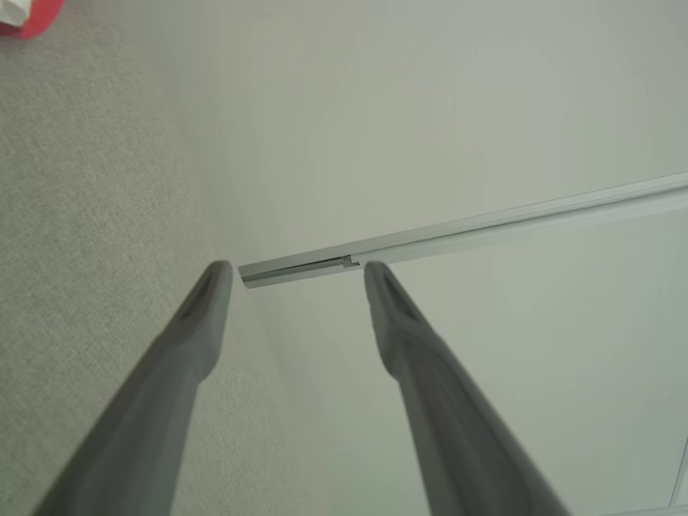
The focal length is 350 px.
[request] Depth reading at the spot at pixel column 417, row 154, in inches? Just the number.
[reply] 26.0
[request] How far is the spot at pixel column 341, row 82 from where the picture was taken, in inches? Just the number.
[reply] 23.5
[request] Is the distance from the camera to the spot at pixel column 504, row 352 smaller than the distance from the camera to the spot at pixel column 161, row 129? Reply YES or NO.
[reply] NO
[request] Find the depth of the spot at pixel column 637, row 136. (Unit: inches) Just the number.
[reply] 26.1
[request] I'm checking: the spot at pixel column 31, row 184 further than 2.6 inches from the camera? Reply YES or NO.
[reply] YES
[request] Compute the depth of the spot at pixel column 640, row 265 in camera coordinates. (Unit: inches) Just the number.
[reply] 31.0
